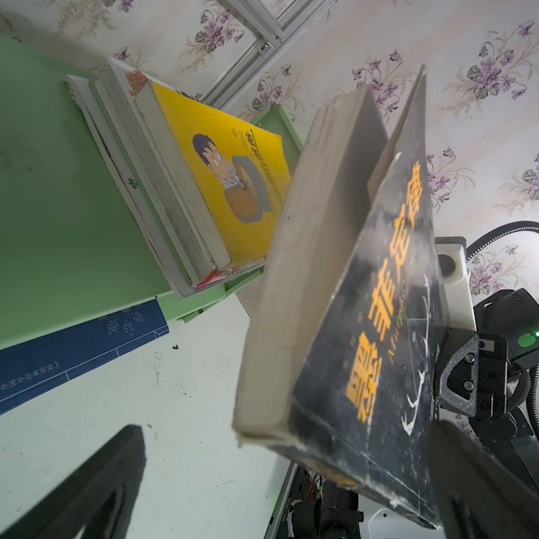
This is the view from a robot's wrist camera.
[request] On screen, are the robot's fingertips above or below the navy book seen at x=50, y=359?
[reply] below
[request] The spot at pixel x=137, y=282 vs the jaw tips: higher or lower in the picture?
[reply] higher
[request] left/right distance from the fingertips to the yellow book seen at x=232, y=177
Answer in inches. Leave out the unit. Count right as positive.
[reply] -2.1
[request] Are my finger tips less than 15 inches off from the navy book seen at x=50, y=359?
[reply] yes
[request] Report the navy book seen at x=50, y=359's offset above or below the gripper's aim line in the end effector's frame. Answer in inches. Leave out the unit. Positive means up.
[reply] -3.7
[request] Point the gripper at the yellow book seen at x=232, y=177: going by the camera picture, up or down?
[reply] up
